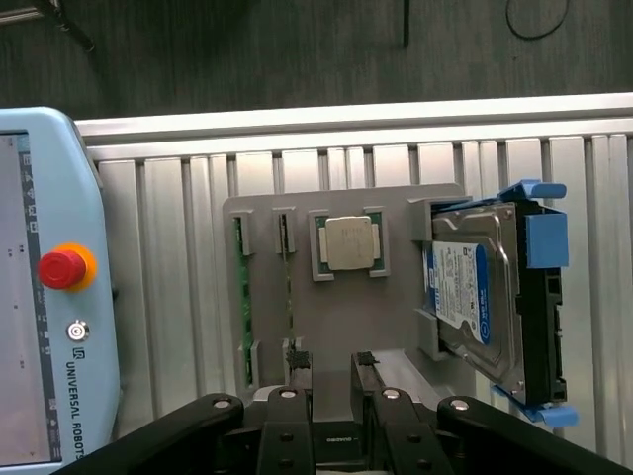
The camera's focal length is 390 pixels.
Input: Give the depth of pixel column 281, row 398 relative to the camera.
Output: Roughly 4.1 inches.
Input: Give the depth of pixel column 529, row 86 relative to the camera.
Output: Roughly 47.9 inches.
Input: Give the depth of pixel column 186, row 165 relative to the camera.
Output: Roughly 13.5 inches.
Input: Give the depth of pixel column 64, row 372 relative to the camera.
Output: Roughly 11.9 inches.
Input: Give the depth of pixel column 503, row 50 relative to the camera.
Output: Roughly 47.8 inches.
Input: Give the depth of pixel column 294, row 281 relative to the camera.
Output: Roughly 13.1 inches.
